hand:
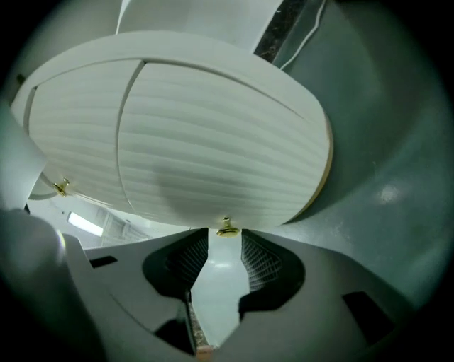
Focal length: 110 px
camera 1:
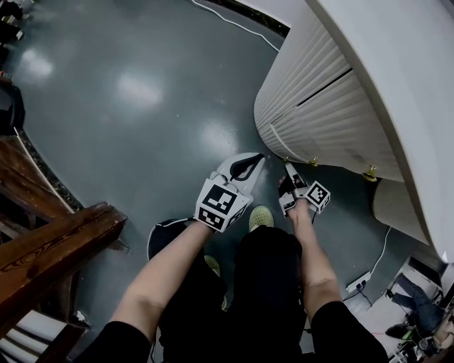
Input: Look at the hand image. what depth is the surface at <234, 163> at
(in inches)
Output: Approx. 3.4 inches
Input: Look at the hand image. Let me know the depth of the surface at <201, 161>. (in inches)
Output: Approx. 3.2 inches
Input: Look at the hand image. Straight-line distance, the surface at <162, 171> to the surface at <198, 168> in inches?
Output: Approx. 1.2 inches
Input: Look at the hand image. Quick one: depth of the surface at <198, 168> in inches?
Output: Approx. 3.3 inches
